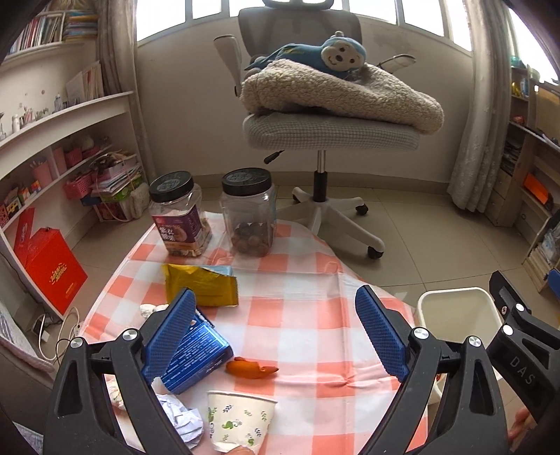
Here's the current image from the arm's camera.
distance from the surface at (241, 279) to the surface at (172, 67) - 125.3cm
distance from the surface at (326, 129) to the surface at (386, 195) - 95.7cm
distance from the surface at (306, 221) to the surface at (328, 190) - 50.0cm
the surface at (306, 221) distance from viewpoint - 81.6cm
the surface at (208, 287) vs the surface at (326, 129) closest - The surface at (208, 287)
the surface at (241, 279) distance from viewpoint - 39.3cm
range to the surface at (172, 67) - 86.4cm
estimated depth of the surface at (328, 190) - 123.2cm
